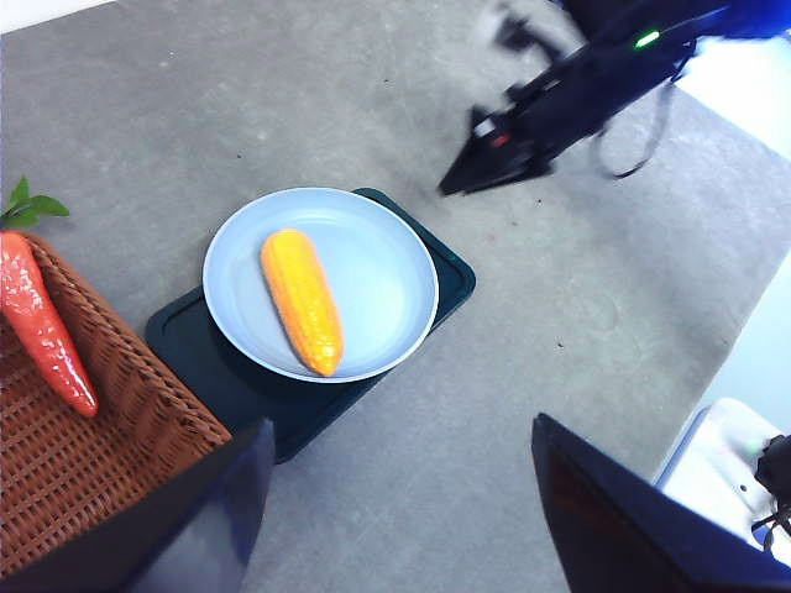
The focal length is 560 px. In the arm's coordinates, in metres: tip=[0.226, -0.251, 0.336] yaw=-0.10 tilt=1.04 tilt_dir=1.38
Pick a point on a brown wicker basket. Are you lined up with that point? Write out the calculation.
Brown wicker basket: pixel (72, 470)
Where the gripper would land if it went straight down: below the image
Offset right in the image ≈ -0.182 m
Offset up in the image ≈ 0.093 m
Image right, in the arm's axes = (cos(yaw), sin(yaw)) = (cos(-0.10), sin(-0.10)) = (0.995, -0.100)
Image up, in the arm's axes = (-sin(yaw), cos(yaw)) = (0.100, 0.995)
Move = offset right × image right + offset up × image up = -0.182 × (0.995, -0.100) + 0.093 × (0.100, 0.995) = (-0.172, 0.111) m
New position = tip + move = (0.226, -0.251) + (-0.172, 0.111) = (0.054, -0.140) m
Length of the move = √((-0.172)² + 0.111²) = 0.205 m
Lined up (within 0.02 m)? 0.205 ≥ 0.02, so no
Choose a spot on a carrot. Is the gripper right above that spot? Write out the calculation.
Carrot: pixel (29, 309)
Where the gripper would land if it went straight down: below the image
Offset right in the image ≈ -0.225 m
Offset up in the image ≈ 0.181 m
Image right, in the arm's axes = (cos(yaw), sin(yaw)) = (cos(-0.10), sin(-0.10)) = (0.995, -0.100)
Image up, in the arm's axes = (-sin(yaw), cos(yaw)) = (0.100, 0.995)
Move = offset right × image right + offset up × image up = -0.225 × (0.995, -0.100) + 0.181 × (0.100, 0.995) = (-0.206, 0.203) m
New position = tip + move = (0.226, -0.251) + (-0.206, 0.203) = (0.020, -0.048) m
Length of the move = √((-0.206)² + 0.203²) = 0.289 m
Lined up (within 0.02 m)? 0.289 ≥ 0.02, so no
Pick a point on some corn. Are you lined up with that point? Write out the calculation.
Corn: pixel (294, 277)
Where the gripper would land if it went straight down: below the image
Offset right in the image ≈ -0.054 m
Offset up in the image ≈ 0.256 m
Image right, in the arm's axes = (cos(yaw), sin(yaw)) = (cos(-0.10), sin(-0.10)) = (0.995, -0.100)
Image up, in the arm's axes = (-sin(yaw), cos(yaw)) = (0.100, 0.995)
Move = offset right × image right + offset up × image up = -0.054 × (0.995, -0.100) + 0.256 × (0.100, 0.995) = (-0.028, 0.260) m
New position = tip + move = (0.226, -0.251) + (-0.028, 0.260) = (0.198, 0.009) m
Length of the move = √((-0.028)² + 0.260²) = 0.262 m
Lined up (within 0.02 m)? 0.262 ≥ 0.02, so no
